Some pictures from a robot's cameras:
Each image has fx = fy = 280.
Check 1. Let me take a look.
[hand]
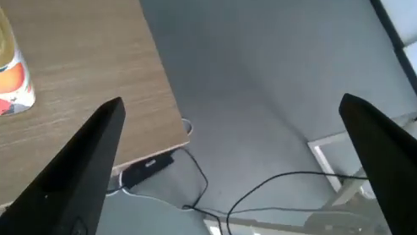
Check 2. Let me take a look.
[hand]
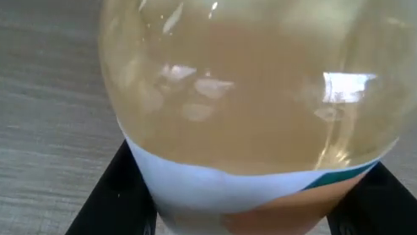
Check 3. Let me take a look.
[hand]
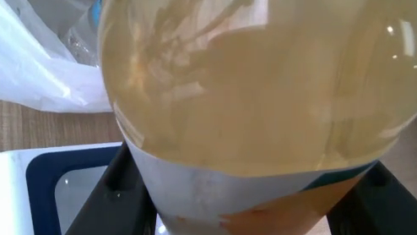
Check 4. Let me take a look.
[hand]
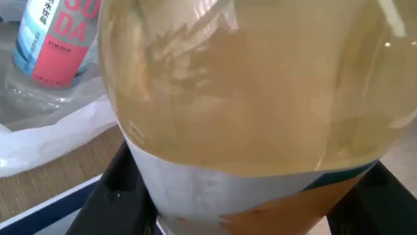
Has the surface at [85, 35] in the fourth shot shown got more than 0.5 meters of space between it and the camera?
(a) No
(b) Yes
a
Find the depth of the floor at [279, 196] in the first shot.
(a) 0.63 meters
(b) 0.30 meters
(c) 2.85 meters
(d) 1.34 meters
d
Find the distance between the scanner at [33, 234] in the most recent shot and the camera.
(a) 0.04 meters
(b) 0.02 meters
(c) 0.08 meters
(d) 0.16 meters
d
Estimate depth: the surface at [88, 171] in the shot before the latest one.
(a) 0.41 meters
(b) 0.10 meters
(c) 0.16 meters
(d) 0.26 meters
c
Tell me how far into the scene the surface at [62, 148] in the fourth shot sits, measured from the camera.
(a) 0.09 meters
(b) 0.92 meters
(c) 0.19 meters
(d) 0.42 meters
c
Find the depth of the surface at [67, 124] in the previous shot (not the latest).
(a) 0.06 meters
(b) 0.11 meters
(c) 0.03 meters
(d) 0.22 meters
d
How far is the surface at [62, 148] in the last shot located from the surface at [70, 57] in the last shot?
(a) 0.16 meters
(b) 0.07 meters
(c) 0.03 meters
b
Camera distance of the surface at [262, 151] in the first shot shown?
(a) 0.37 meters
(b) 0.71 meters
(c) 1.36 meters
c
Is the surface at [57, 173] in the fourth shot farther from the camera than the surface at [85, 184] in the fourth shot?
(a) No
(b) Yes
b
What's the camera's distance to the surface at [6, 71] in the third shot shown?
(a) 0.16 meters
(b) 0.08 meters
a
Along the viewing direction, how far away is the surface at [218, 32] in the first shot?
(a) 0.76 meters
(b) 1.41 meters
b
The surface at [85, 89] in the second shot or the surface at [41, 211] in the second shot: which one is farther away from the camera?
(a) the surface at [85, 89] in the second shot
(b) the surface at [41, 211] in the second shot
a
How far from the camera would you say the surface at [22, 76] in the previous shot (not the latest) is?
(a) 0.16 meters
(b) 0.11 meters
a
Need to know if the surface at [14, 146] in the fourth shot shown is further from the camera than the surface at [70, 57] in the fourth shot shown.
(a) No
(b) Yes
a
